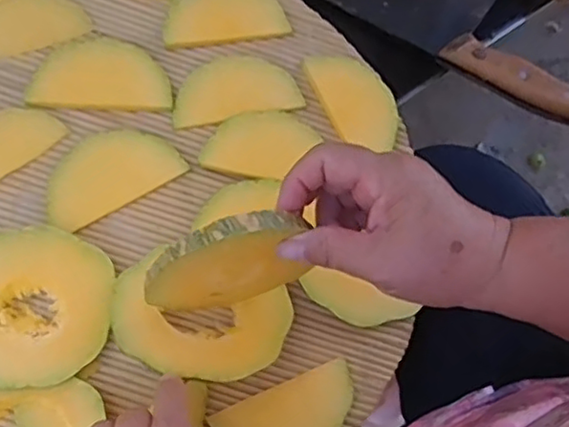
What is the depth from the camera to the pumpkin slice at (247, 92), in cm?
48.1
